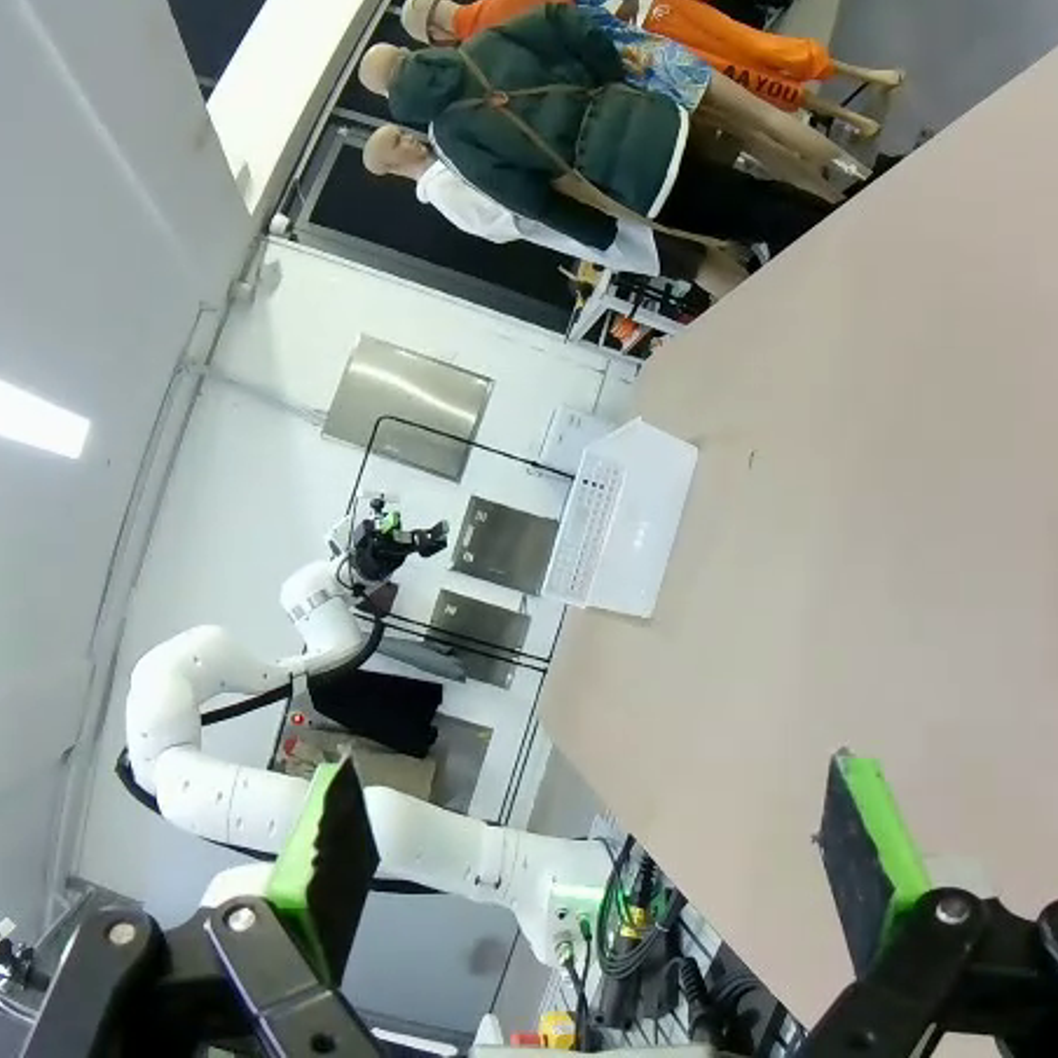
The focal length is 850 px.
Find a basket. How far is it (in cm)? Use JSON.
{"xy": [621, 518], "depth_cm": 86.0}
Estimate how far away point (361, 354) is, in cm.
418.7
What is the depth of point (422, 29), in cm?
210.5
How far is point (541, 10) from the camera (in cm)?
195.2
